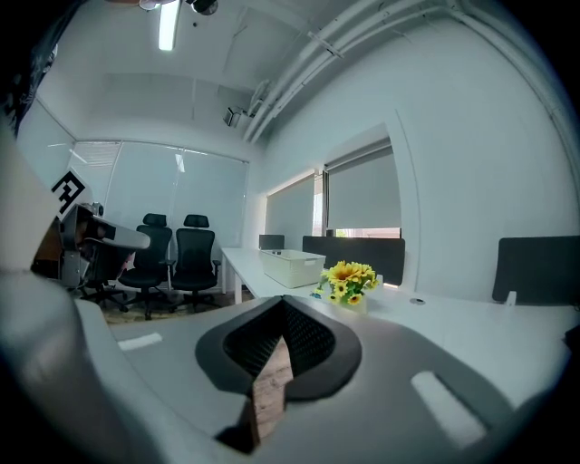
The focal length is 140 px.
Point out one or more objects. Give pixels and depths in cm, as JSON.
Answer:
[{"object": "sunflowers", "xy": [349, 280], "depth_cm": 33.6}]

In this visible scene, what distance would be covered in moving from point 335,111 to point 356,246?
1.249 metres

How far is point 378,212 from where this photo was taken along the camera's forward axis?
890 mm

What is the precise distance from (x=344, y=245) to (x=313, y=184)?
859 mm

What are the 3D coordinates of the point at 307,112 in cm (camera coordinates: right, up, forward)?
(25.4, 145.9, 139.3)

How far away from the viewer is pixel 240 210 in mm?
2283

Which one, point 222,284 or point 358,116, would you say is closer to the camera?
point 358,116

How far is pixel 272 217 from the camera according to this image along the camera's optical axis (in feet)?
7.229

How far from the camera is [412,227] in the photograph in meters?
0.550

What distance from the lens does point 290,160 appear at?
1.633m

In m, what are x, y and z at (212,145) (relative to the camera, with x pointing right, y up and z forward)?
(-1.292, 1.458, 1.977)

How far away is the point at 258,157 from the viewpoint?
7.990 ft

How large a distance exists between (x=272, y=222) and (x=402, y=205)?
1.809m

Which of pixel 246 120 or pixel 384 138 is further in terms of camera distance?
pixel 246 120

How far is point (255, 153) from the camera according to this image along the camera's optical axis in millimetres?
2398

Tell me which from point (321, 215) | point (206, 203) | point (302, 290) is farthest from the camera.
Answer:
point (206, 203)

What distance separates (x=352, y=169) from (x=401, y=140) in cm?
51.9

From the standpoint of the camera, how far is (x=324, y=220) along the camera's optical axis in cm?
134.7
